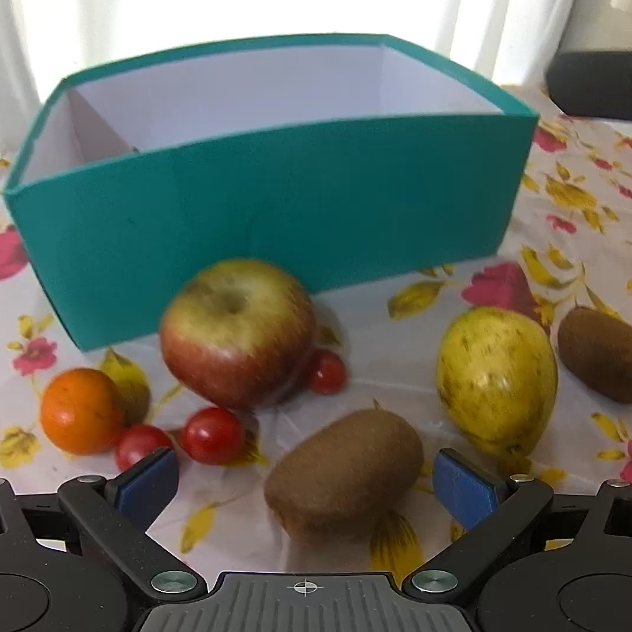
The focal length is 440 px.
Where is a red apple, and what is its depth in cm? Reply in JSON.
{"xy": [238, 331], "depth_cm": 17.1}
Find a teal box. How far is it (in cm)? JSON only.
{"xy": [339, 160], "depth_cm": 19.0}
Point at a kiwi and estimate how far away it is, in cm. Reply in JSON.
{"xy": [609, 355], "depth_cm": 19.7}
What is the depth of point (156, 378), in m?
0.221
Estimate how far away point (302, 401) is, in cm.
21.3
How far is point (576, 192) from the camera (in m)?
0.359
